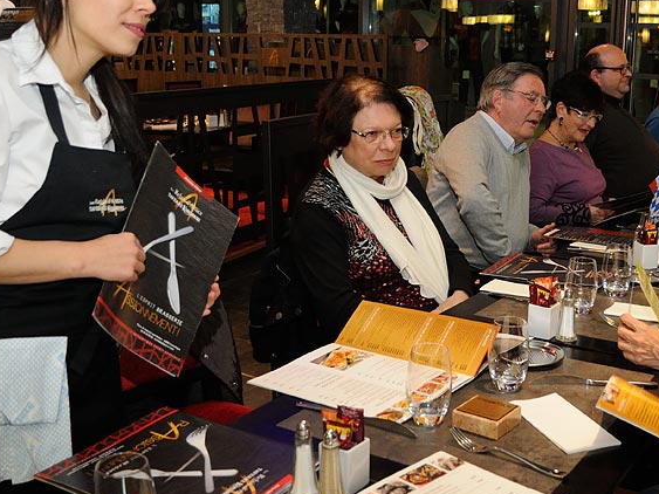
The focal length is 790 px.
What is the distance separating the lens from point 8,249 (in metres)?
1.59

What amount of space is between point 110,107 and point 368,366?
84cm

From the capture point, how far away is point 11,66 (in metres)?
1.65

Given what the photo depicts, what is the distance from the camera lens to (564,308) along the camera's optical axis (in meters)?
2.09

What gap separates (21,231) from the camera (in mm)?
1667

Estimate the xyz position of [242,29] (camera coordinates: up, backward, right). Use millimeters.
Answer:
(3344, -12399, -1307)

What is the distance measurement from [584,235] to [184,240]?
7.25 feet

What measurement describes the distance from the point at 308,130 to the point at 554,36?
6603 mm

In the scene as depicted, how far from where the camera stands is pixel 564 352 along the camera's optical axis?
2.01m

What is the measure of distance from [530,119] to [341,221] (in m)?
1.47

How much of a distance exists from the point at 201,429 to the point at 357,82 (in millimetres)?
1483

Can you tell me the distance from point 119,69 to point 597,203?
8661 millimetres

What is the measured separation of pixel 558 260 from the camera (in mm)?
2944

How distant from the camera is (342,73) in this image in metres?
8.83

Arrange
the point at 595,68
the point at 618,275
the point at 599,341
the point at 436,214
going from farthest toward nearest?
1. the point at 595,68
2. the point at 436,214
3. the point at 618,275
4. the point at 599,341

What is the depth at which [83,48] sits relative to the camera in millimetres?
1724

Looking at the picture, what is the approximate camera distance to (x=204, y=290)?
1.71 m

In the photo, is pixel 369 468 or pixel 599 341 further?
pixel 599 341

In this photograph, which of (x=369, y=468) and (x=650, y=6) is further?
(x=650, y=6)

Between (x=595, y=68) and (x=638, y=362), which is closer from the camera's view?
(x=638, y=362)

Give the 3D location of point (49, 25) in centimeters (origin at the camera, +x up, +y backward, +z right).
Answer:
(45, -169, -56)

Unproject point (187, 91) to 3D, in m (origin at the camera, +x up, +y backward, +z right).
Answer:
(0.99, -5.20, -0.89)

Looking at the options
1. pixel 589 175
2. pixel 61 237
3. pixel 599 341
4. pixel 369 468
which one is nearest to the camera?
pixel 369 468
